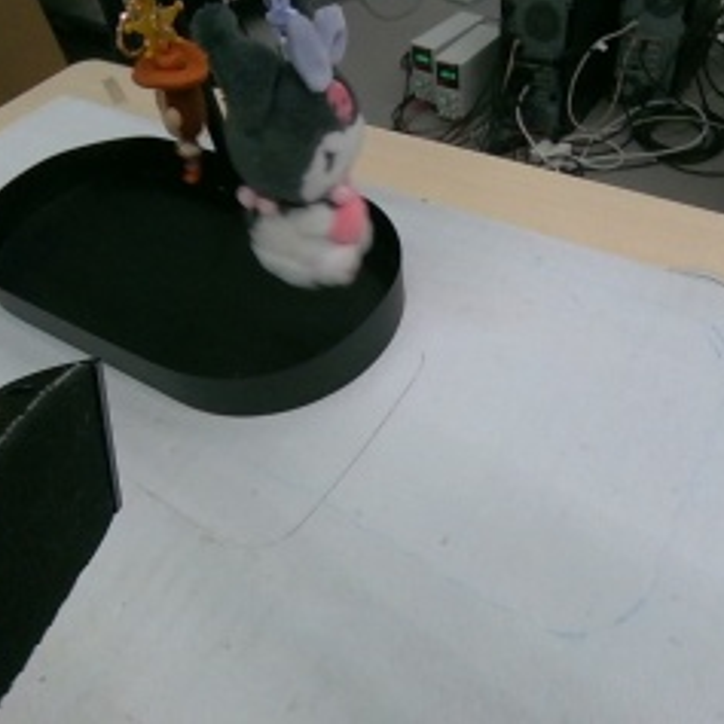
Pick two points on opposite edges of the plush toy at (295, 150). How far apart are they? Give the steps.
Real size: about 10.1 cm
Opposite edges: (273, 51), (326, 284)
Size in pixels = sqrt((326 - 273)^2 + (284 - 51)^2) = 239 px
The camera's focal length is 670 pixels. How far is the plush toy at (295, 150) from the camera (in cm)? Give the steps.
Depth = focal length * real size / size in pixels = 670 * 10.1 / 239 = 28.3 cm
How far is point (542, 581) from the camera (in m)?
0.25
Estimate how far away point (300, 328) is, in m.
0.36
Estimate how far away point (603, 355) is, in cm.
31.9
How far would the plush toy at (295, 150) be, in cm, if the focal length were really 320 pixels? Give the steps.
Depth = focal length * real size / size in pixels = 320 * 10.1 / 239 = 13.5 cm
